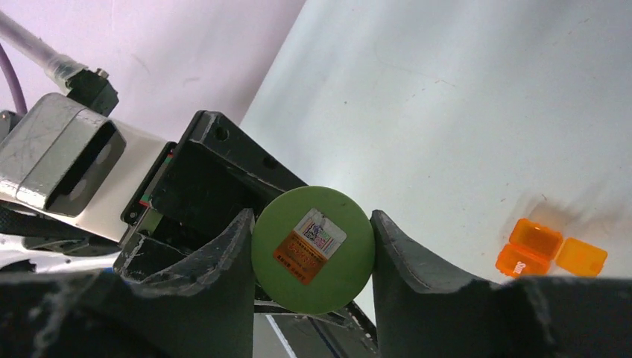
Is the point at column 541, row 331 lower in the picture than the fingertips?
Yes.

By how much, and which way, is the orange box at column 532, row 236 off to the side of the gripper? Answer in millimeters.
About 206 mm right, I think.

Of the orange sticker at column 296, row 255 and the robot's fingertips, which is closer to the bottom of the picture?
The orange sticker at column 296, row 255 is closer to the bottom edge than the robot's fingertips.

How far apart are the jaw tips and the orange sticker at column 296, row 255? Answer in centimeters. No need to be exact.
3 cm in a straight line.

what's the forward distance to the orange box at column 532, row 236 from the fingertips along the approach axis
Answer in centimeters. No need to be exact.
7 cm or so.

